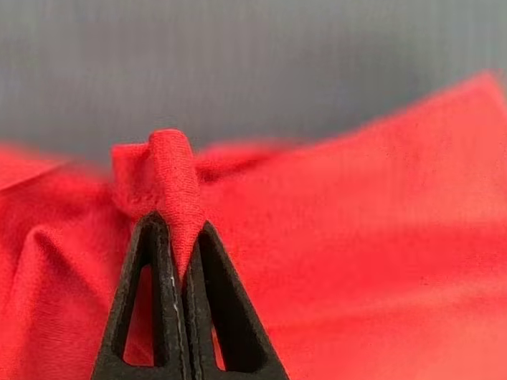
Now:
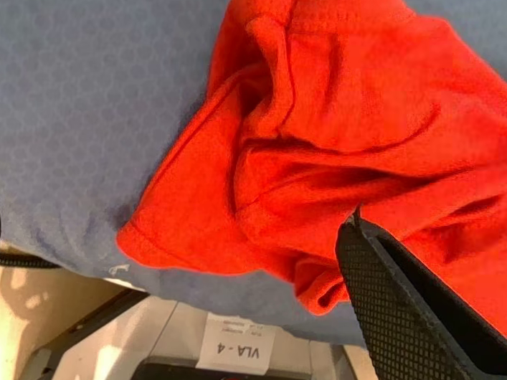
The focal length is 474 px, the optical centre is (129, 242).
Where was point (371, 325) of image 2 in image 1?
on the gripper
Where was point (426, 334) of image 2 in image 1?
on the gripper
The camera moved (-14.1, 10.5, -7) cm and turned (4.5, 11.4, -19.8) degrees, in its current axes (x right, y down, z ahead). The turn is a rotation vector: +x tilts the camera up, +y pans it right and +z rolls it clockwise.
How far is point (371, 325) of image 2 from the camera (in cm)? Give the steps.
In image 1: it moves with the camera, so can't triangulate
Depth by eye: about 10.3 cm
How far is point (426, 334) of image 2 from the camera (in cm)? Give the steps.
In image 1: it moves with the camera, so can't triangulate
Depth by eye: about 8.2 cm
